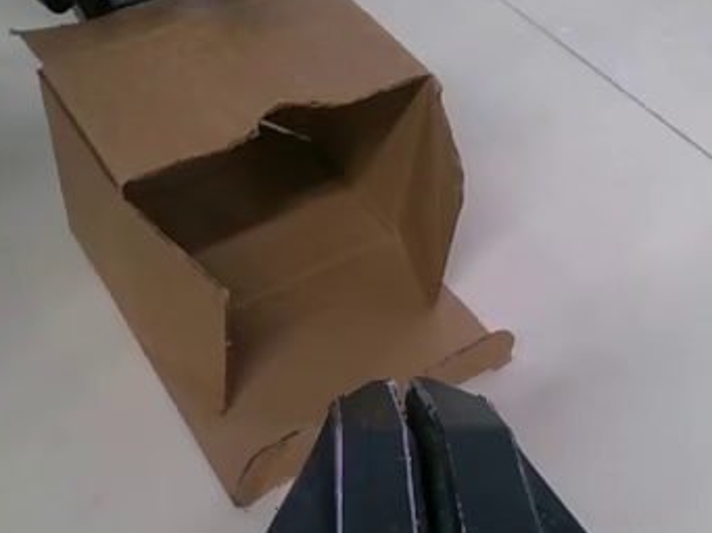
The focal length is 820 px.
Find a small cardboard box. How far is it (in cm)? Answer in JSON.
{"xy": [184, 113], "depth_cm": 22.9}
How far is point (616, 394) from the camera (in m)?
0.26
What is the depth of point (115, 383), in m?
0.26
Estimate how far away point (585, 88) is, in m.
0.35
